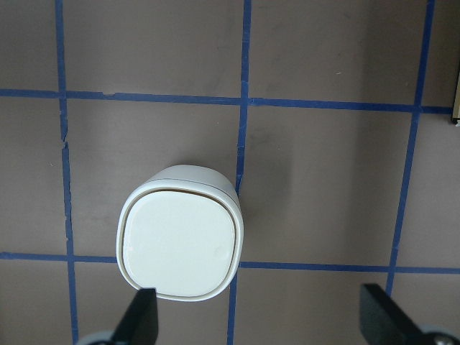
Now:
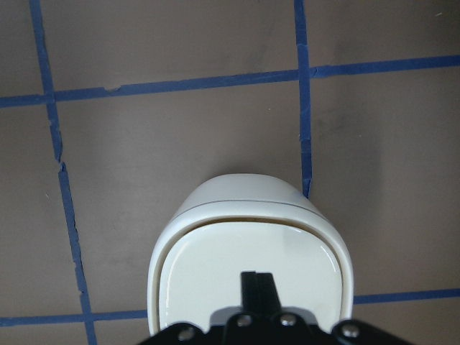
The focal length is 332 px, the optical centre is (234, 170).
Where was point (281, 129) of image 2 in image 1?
[225, 138]
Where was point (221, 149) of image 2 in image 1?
[181, 147]
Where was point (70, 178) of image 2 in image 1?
[70, 154]
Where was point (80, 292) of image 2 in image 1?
[67, 239]
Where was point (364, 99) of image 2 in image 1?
[284, 124]
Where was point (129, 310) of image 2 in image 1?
[102, 256]
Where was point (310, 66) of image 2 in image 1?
[249, 97]
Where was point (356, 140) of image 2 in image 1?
[276, 152]
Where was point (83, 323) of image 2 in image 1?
[66, 262]
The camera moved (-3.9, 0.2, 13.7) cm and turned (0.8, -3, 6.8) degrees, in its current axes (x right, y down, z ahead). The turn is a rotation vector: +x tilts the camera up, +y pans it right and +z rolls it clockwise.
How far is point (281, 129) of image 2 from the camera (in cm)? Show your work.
Match in image 1: (225, 138)
Lens distortion: small
Without the rotation = (225, 138) rotated by (-0.8, 3, -6.8) degrees = (239, 143)
Shift in x = 239 - 281 = -42 px
Pixels from centre = 239 - 234 = 5 px
Depth = (focal length · move right - pixels from centre · move ahead) / shift = (332 · (-3.9) - 5 · 13.7) / (-42) = (-1294.8 - 68.5) / (-42) = -1363.3 / (-42) = 32.5 cm
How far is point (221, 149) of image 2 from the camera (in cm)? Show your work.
Match in image 1: (181, 147)
Lens distortion: small
Without the rotation = (181, 147) rotated by (-0.8, 3, -6.8) degrees = (197, 157)
Shift in x = 197 - 221 = -24 px
Pixels from centre = 197 - 234 = -37 px
Depth = (focal length · move right - pixels from centre · move ahead) / shift = (332 · (-3.9) - (-37) · 13.7) / (-24) = (-1294.8 - (-506.9)) / (-24) = -787.9 / (-24) = 32.8 cm
